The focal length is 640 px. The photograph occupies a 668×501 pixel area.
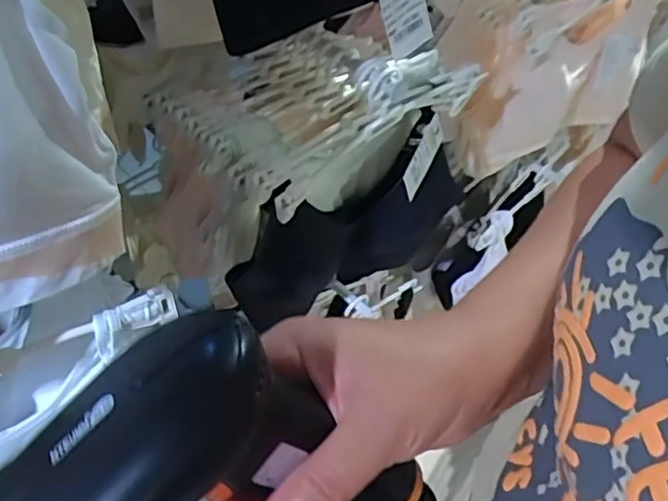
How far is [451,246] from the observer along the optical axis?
121.3 centimetres

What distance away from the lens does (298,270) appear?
665 mm

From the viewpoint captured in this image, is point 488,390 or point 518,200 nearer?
point 488,390

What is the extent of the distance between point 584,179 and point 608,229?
135 mm

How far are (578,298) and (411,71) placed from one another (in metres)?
0.542

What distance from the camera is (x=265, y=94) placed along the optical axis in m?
0.684

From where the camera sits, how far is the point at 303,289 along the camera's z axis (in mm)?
685

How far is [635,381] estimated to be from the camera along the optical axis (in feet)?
0.658

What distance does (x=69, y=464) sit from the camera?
0.636 feet

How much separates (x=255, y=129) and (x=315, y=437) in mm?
441

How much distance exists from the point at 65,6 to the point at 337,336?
0.740ft

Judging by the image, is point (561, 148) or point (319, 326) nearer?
point (319, 326)

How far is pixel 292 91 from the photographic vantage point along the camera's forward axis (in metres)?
0.692

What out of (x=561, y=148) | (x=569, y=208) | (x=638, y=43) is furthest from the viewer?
(x=561, y=148)

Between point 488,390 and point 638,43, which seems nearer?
point 488,390

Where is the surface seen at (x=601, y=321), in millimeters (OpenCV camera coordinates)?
(89, 24, 221)

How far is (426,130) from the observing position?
2.425 ft

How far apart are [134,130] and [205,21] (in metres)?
0.533

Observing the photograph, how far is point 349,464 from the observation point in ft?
0.741

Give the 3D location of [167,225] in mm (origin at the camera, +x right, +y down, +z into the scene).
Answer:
(-208, -32, 789)

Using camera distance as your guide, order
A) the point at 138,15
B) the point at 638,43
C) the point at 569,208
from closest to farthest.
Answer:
the point at 569,208 → the point at 138,15 → the point at 638,43

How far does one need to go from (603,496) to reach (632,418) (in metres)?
0.027

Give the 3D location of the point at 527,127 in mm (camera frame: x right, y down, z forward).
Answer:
(276, -176, 941)
